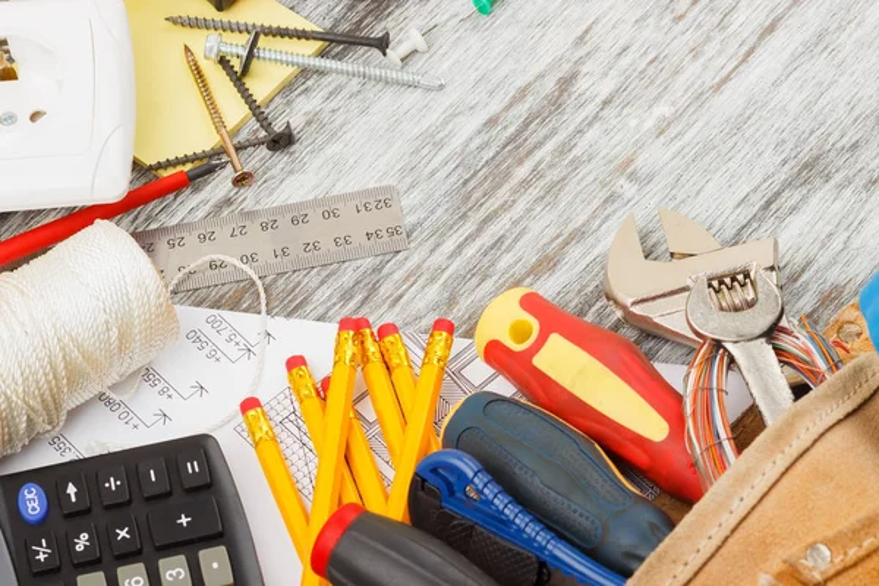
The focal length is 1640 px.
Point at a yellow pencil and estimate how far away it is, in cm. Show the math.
Location: (421, 413)
Opposite edges: (393, 517), (446, 320)
Size in the image = sqrt((446 - 393)^2 + (517 - 320)^2) = 204 px
True size: about 6.2 cm
Depth = focal length * true size / size in the image = 1640 * 6.2 / 204 = 49.8 cm
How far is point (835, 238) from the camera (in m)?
0.525
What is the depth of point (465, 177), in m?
0.541
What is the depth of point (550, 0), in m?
0.565
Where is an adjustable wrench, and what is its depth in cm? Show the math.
Location: (673, 277)
Opposite edges: (605, 293), (777, 242)
Size in the image = sqrt((777 - 605)^2 + (293 - 242)^2) = 179 px
True size: about 5.5 cm
Depth = focal length * true size / size in the image = 1640 * 5.5 / 179 = 50.4 cm
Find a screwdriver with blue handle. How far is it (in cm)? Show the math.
Location: (560, 479)
Opposite edges: (460, 403), (651, 550)
Size in the image = sqrt((651 - 460)^2 + (550 - 403)^2) = 241 px
True size: about 6.9 cm
Depth = focal length * true size / size in the image = 1640 * 6.9 / 241 = 47.0 cm
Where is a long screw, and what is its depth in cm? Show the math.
Location: (320, 63)
Opposite edges: (205, 46), (443, 84)
Size in the image = sqrt((443 - 205)^2 + (84 - 46)^2) = 241 px
True size: about 8.1 cm
Depth = focal length * true size / size in the image = 1640 * 8.1 / 241 = 55.1 cm
